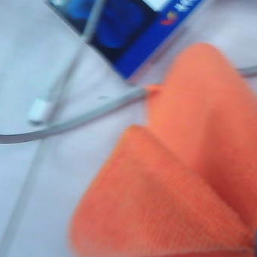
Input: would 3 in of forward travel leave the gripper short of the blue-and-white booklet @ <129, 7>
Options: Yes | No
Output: Yes
